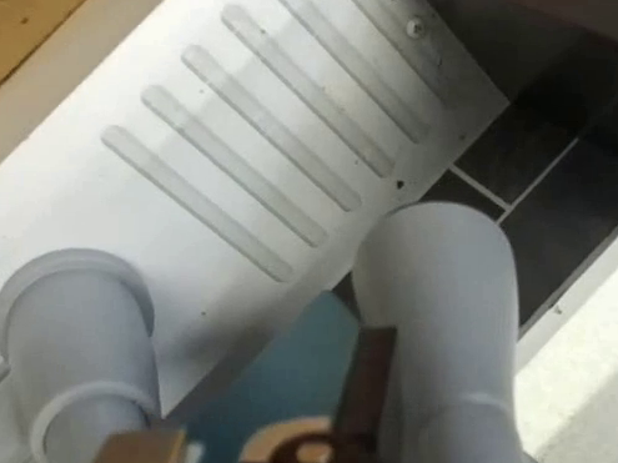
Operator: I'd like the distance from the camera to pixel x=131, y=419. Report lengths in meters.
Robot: 0.28 meters.
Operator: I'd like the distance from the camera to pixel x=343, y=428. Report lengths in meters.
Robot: 0.12 meters.
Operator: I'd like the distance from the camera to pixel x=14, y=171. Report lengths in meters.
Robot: 0.32 meters.
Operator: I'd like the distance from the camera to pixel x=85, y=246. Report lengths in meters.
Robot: 0.34 meters.
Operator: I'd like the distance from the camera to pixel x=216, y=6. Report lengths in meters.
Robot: 0.32 meters.
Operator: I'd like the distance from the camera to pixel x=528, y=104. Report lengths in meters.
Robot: 0.32 meters.
